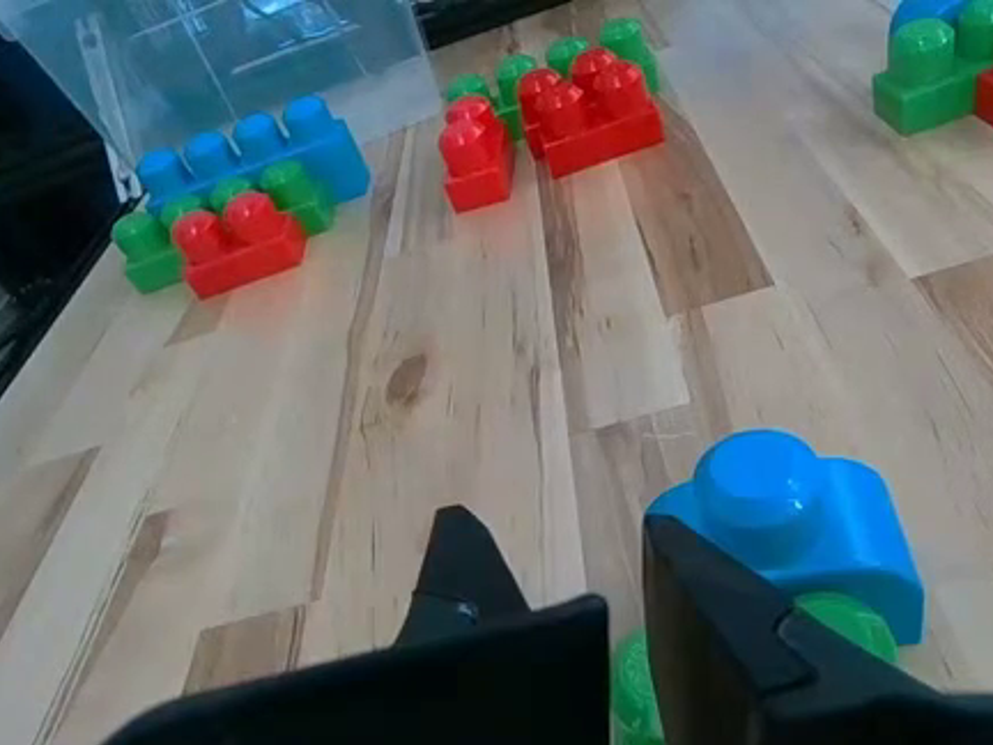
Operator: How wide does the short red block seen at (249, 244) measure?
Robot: about 4.0 cm
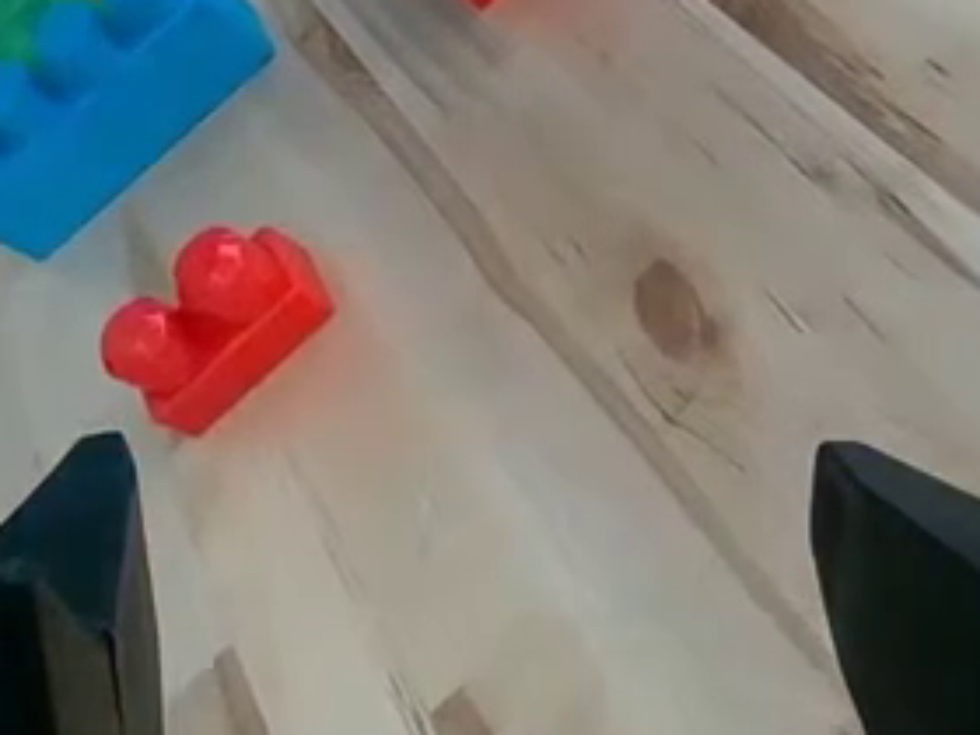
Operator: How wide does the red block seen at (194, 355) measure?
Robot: about 4.1 cm
